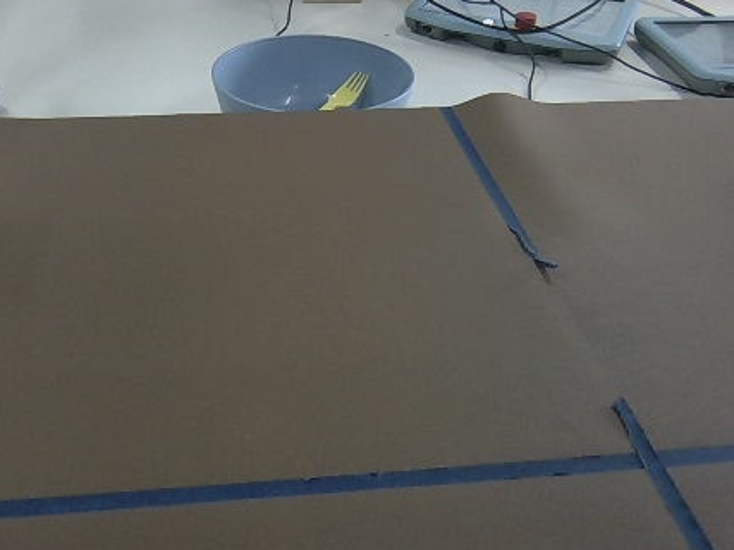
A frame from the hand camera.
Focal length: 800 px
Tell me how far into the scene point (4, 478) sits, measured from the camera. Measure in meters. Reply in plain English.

Roughly 0.360 meters from the viewpoint.

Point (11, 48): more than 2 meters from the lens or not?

No.

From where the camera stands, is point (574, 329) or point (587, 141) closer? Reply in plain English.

Closer: point (574, 329)

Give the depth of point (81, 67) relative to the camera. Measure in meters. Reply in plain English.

The camera is 0.984 meters from point (81, 67).

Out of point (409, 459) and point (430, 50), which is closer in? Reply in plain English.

Should be point (409, 459).

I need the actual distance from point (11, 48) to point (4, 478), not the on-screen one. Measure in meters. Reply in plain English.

~0.822 meters

